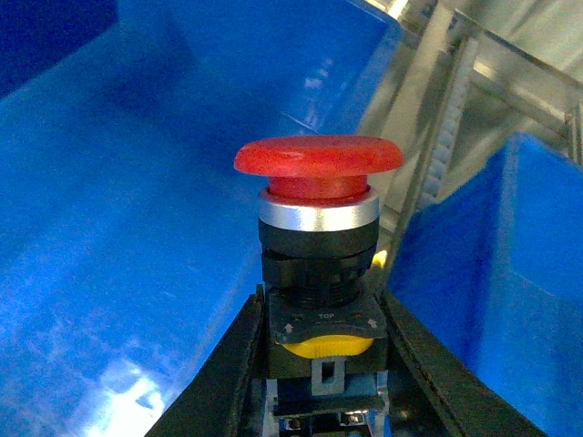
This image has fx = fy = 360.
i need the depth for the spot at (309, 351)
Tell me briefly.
Depth: 8 cm.
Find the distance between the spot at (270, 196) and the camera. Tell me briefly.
It's 8 cm away.
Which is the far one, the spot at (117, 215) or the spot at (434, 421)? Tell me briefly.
The spot at (117, 215) is further away.
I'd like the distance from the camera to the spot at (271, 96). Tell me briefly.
It's 50 cm away.
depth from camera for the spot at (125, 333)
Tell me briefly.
It's about 30 cm away.
